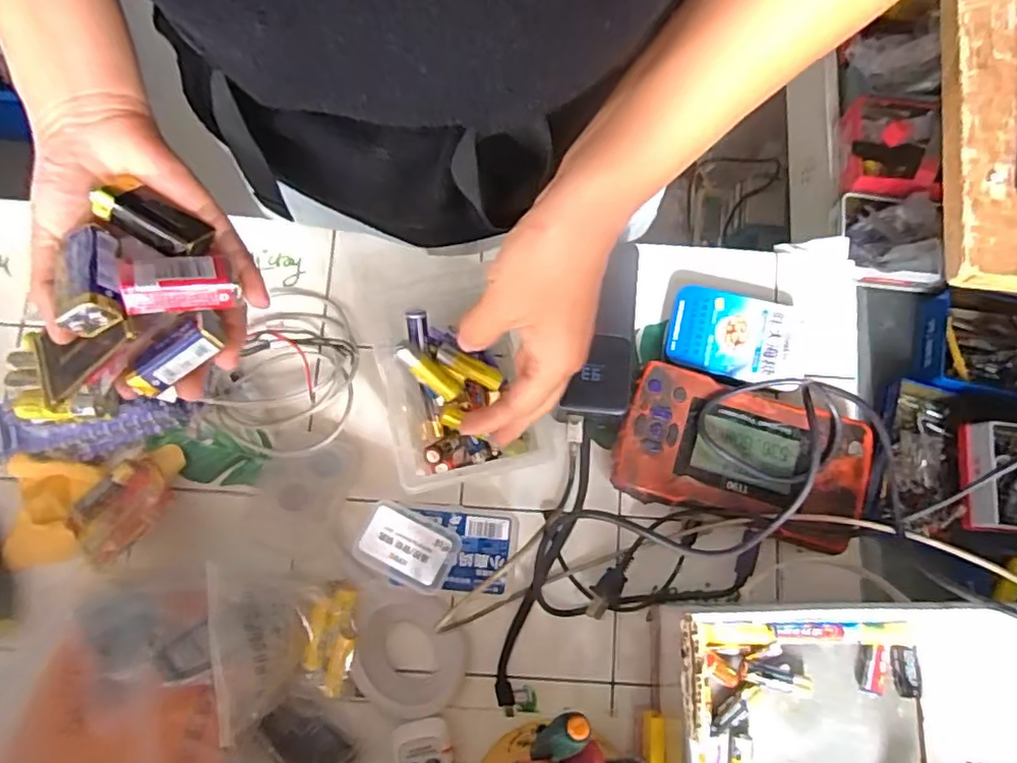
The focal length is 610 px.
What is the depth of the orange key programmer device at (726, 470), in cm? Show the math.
Edges: (622, 422), (869, 493)
Actual size: about 18.6 cm
Size in pixels = sqrt((869 - 622)^2 + (493 - 422)^2) = 257 px
Distance = focal length * actual size / size in pixels = 610 * 18.6 / 257 = 44.1 cm
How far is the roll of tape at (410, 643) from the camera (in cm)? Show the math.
Edges: (410, 594), (410, 721)
Actual size: about 8.7 cm
Size in pixels = 721 - 594 = 127 px
Distance = focal length * actual size / size in pixels = 610 * 8.7 / 127 = 41.8 cm
